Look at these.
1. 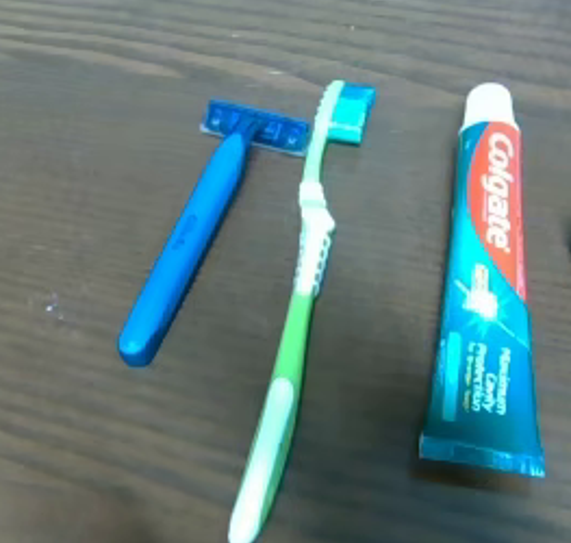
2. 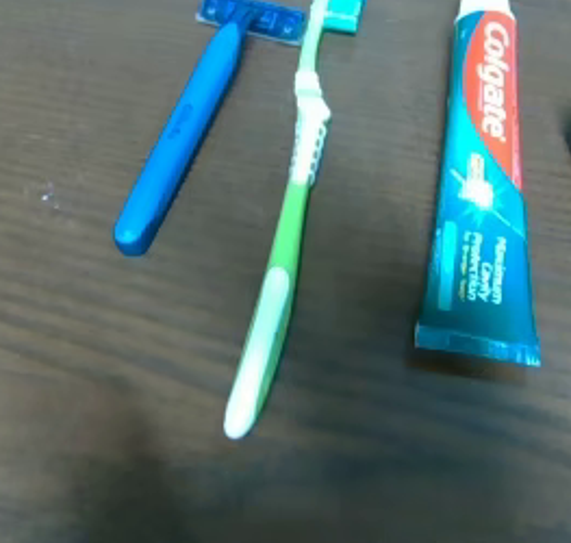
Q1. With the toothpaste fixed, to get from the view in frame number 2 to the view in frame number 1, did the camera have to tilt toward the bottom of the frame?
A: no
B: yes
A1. A: no

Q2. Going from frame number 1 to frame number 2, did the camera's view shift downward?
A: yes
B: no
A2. A: yes

